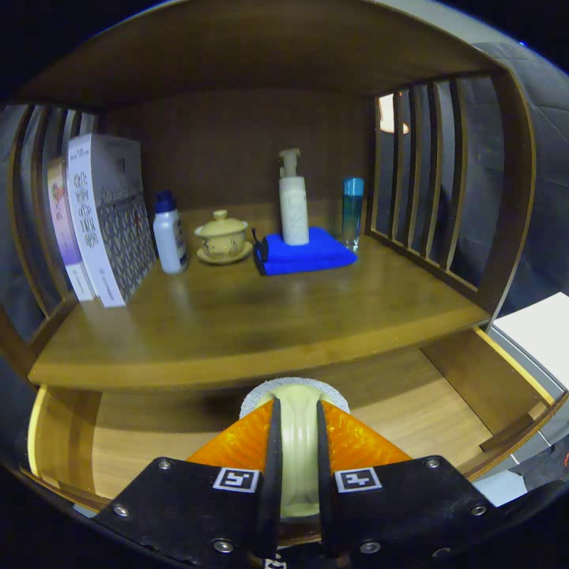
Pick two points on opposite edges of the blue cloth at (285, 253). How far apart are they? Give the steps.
Physical size ≈ 13.6 cm
Edges: (255, 258), (342, 244)
Apparent size = √((342 − 255)² + (258 − 244)²) = 88 px
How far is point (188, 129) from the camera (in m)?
0.33
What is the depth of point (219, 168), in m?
0.39
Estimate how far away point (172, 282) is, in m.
0.33
